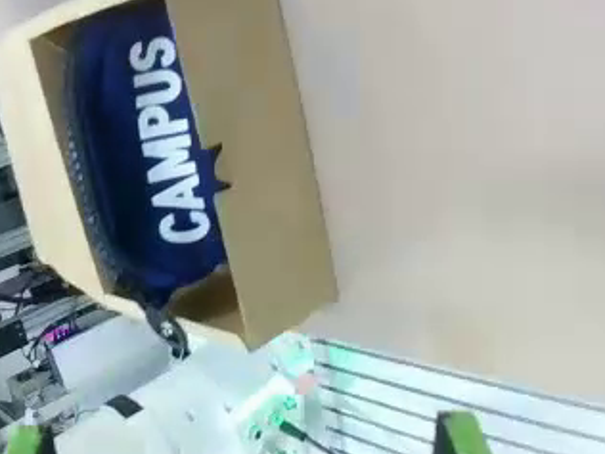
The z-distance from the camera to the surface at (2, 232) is ninety inches.
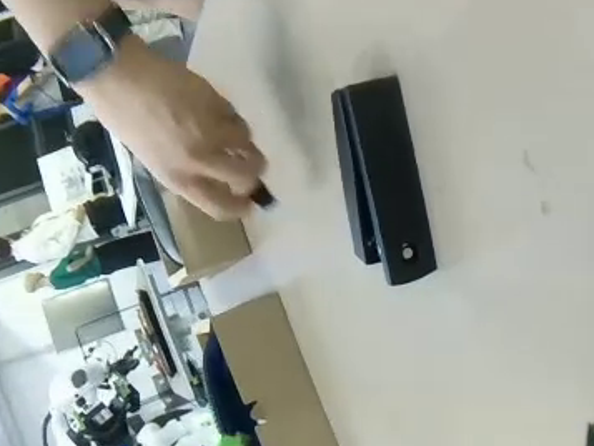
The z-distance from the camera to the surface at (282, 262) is twenty-five inches.
